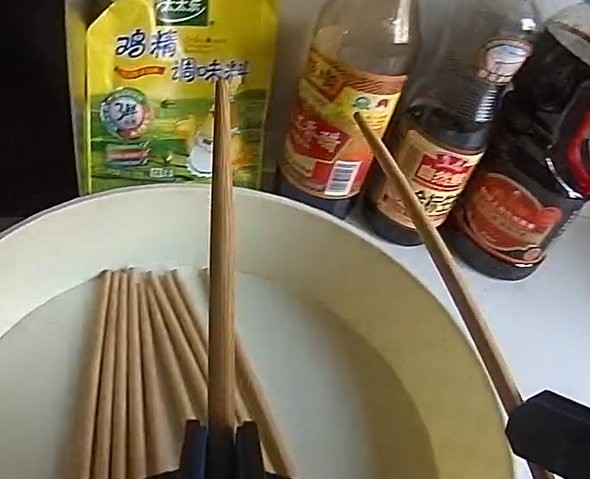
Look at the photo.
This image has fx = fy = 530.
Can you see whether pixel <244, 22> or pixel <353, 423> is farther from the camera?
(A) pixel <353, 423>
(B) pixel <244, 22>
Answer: (B) pixel <244, 22>
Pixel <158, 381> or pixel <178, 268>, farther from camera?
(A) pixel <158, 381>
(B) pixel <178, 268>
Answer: (B) pixel <178, 268>
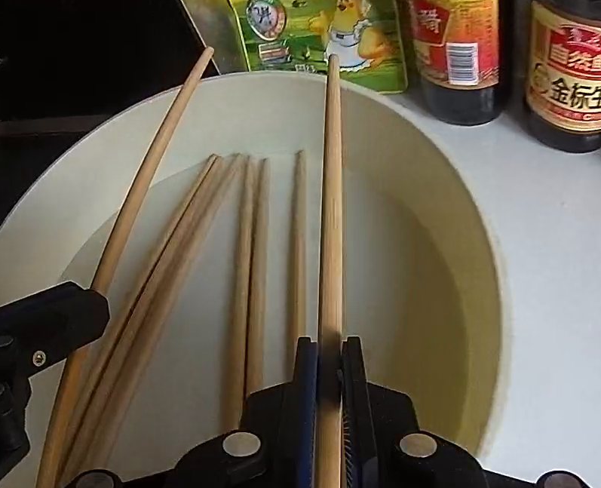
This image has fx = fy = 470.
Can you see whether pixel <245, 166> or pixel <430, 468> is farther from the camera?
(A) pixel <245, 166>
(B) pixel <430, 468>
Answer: (A) pixel <245, 166>
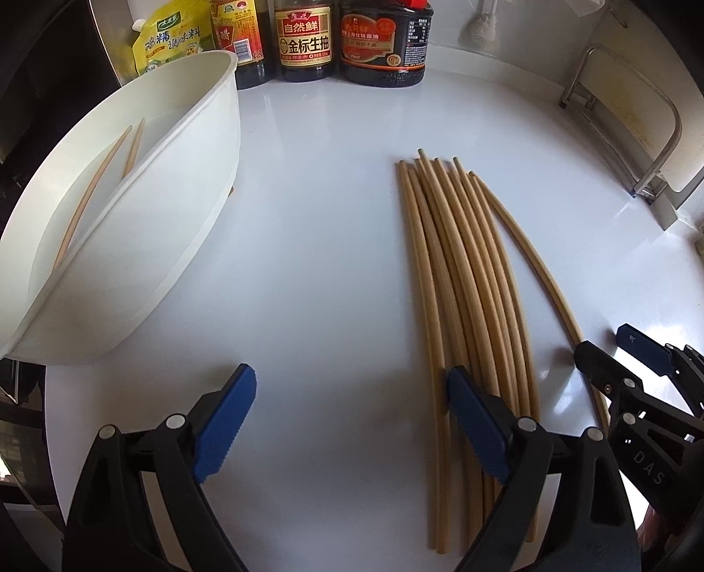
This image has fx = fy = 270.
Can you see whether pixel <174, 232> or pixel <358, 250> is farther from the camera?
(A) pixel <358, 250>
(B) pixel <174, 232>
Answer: (A) pixel <358, 250>
